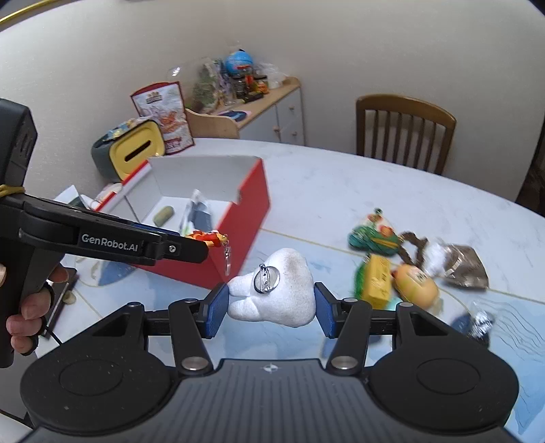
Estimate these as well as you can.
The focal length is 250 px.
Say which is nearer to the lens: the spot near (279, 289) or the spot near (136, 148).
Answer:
Looking at the spot near (279, 289) and the spot near (136, 148), what sits nearer the lens is the spot near (279, 289).
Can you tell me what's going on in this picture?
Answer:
A black game controller and a hand-held black device frame a white table with a red-sided box and an assortment of small, colourful items on it, with a chair and a cabinet behind.
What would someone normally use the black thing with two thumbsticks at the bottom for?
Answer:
It's a controller, normally used for playing video games or steering a device remotely.
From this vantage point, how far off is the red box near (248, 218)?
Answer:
The distance between the camera and the red box near (248, 218) comes out to 15.8 inches.
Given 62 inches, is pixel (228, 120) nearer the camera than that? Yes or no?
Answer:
Yes.
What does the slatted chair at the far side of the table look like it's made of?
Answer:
Brown wood
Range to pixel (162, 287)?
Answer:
From the viewpoint of this photo, pixel (162, 287) is 15.3 inches away.
